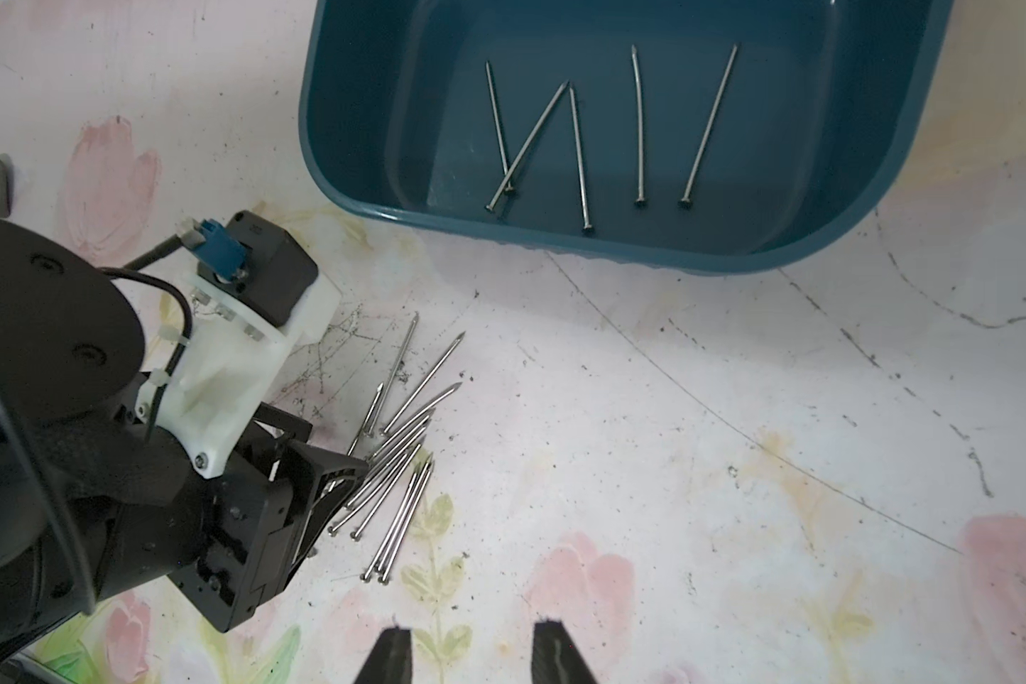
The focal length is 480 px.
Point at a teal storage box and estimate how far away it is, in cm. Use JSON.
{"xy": [352, 109], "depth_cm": 25.7}
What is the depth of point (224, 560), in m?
0.196
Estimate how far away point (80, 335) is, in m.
0.115
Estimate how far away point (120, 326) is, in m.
0.125
